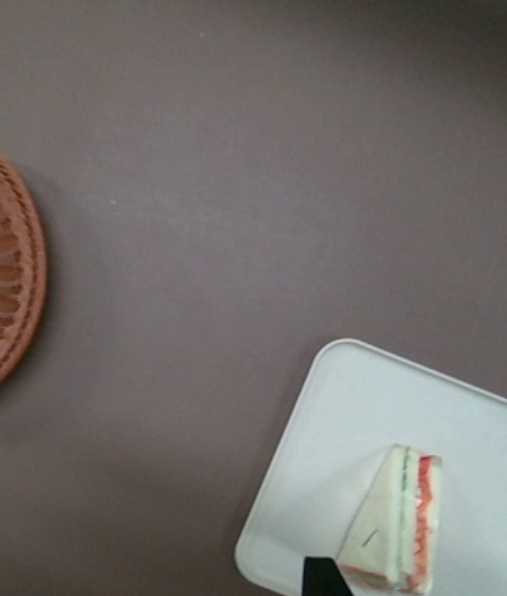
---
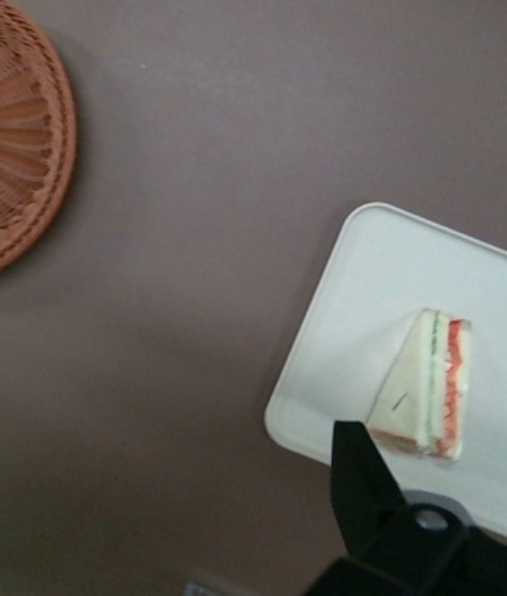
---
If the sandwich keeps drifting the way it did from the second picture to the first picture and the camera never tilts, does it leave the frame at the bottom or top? bottom
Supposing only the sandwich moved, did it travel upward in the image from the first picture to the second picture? yes
